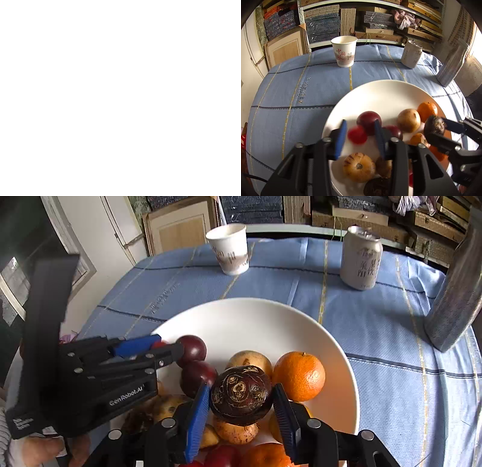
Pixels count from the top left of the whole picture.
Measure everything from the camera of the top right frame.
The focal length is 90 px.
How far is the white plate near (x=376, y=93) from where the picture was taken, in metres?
0.184 metres.
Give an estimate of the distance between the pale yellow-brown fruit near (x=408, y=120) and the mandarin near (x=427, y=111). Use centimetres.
4.7 centimetres.
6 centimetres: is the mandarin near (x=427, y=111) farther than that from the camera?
Yep.
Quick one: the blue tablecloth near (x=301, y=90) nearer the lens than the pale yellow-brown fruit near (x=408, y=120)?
Nope.
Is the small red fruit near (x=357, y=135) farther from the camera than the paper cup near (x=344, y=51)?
Nope.
